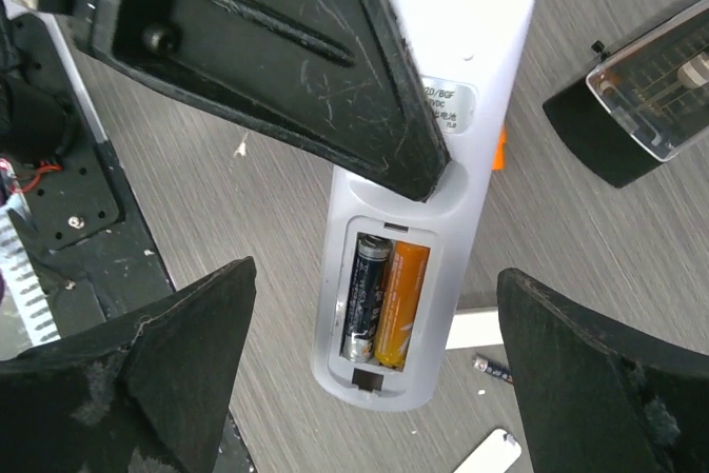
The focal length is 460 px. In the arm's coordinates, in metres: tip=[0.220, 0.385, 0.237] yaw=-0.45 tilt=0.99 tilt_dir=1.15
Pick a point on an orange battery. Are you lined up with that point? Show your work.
Orange battery: at (409, 254)
Where the gripper would land if lowered vertically: (373, 273)
Gap right in the image ≈ 0.011 m
Gap up in the image ≈ 0.004 m
Image right, in the arm's axes = (cos(yaw), sin(yaw)) = (cos(-0.45), sin(-0.45)) = (0.900, -0.435)
Image up, in the arm's axes = (-sin(yaw), cos(yaw)) = (0.435, 0.900)
Move = gap right · image right + gap up · image up = 0.011 · (0.900, -0.435) + 0.004 · (0.435, 0.900) = (0.012, -0.001) m
New position = tip + move = (0.220, 0.385) + (0.012, -0.001) = (0.232, 0.384) m
Distance to move = √(0.012² + (-0.001)²) = 0.012 m
Lined up (within 0.02 m)? 0.012 < 0.02, so yes
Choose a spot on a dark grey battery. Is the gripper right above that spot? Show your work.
Dark grey battery: at (372, 247)
Where the gripper would land if lowered vertically: (373, 273)
Gap right in the image ≈ 0.001 m
Gap up in the image ≈ 0.007 m
Image right, in the arm's axes = (cos(yaw), sin(yaw)) = (cos(-0.45), sin(-0.45)) = (0.900, -0.435)
Image up, in the arm's axes = (-sin(yaw), cos(yaw)) = (0.435, 0.900)
Move = gap right · image right + gap up · image up = 0.001 · (0.900, -0.435) + 0.007 · (0.435, 0.900) = (0.004, 0.006) m
New position = tip + move = (0.220, 0.385) + (0.004, 0.006) = (0.224, 0.391) m
Distance to move = √(0.004² + 0.006²) = 0.007 m
Lined up (within 0.02 m)? 0.007 < 0.02, so yes
